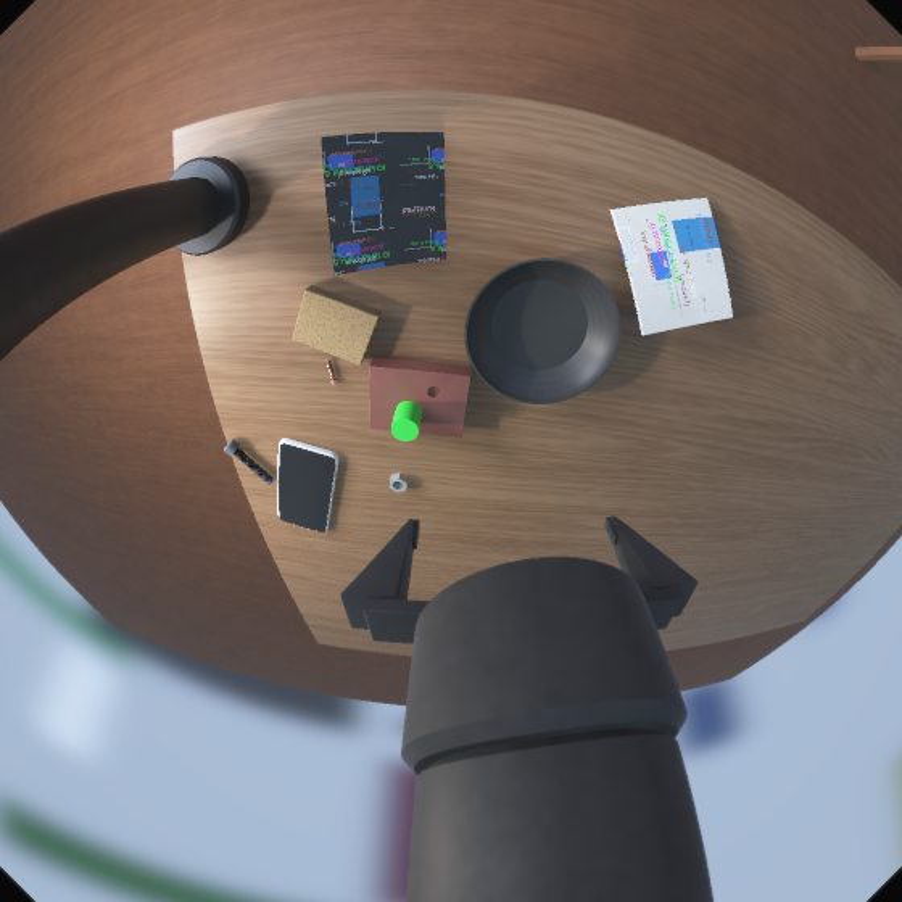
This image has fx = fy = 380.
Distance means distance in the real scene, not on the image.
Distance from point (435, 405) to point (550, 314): 0.130 meters
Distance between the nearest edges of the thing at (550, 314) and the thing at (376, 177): 0.040 meters
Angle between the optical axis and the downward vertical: 40 degrees
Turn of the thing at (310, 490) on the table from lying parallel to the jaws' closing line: 70 degrees
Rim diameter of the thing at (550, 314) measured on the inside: 0.126 meters
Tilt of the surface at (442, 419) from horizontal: 0 degrees
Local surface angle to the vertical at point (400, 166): 62 degrees
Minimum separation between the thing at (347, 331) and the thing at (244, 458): 0.167 meters
